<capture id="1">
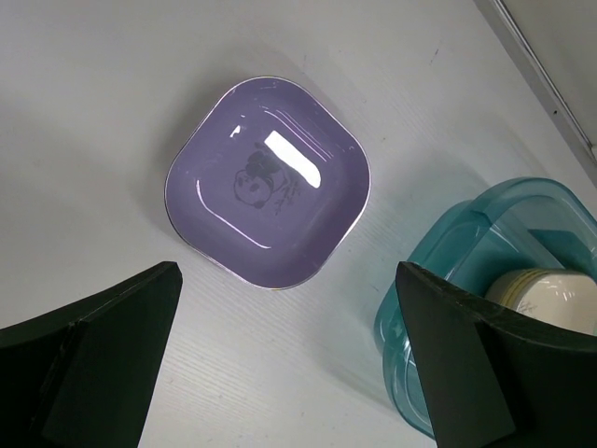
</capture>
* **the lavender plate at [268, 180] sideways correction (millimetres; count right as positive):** -21
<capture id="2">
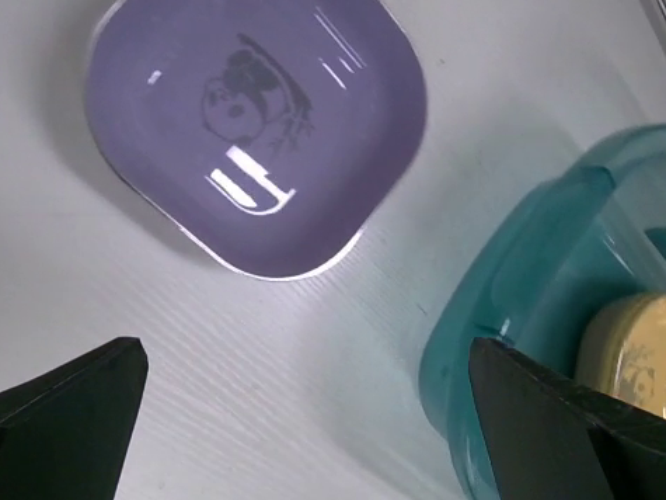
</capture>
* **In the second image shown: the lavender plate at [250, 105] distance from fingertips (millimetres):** 166
